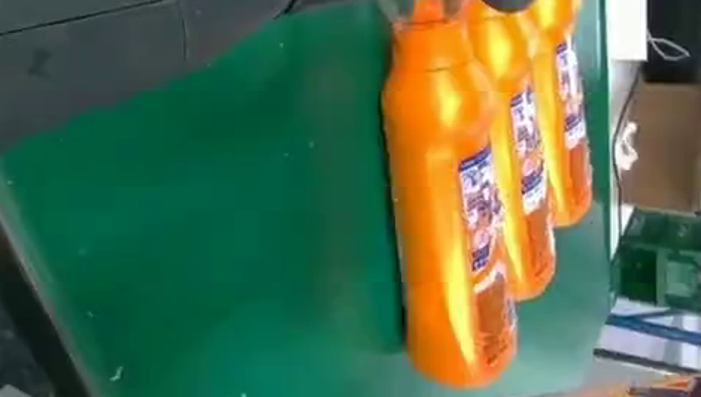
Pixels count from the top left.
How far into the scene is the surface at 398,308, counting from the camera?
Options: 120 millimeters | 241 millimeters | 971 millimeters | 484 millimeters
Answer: 484 millimeters
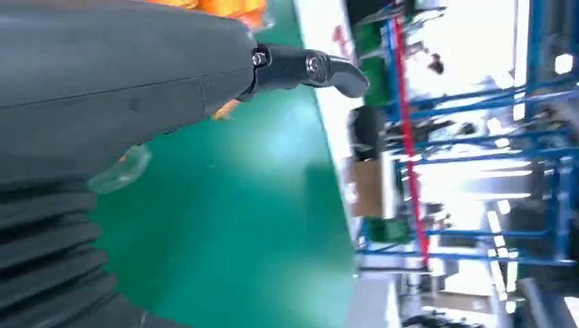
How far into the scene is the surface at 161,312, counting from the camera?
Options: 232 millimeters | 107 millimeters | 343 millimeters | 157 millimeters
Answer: 343 millimeters
